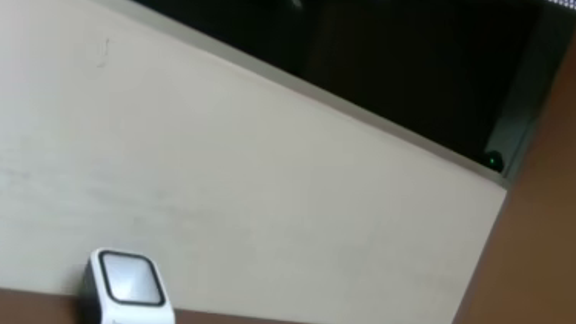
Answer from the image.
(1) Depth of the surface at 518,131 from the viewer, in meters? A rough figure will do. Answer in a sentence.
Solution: The surface at 518,131 appears at a camera distance of 1.14 meters.
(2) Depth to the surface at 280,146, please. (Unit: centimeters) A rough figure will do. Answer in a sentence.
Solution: The z-distance from the camera to the surface at 280,146 is 74 centimeters.
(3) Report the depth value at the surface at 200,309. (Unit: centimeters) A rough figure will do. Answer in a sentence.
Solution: The estimated depth of the surface at 200,309 from the camera is 73 centimeters.
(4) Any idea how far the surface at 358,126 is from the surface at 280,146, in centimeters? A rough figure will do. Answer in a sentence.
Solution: In the real scene, the surface at 358,126 and the surface at 280,146 are separated by 15 centimeters, point to point.
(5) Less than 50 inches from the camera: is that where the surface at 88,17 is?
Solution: Yes
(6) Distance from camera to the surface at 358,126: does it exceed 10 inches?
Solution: Yes
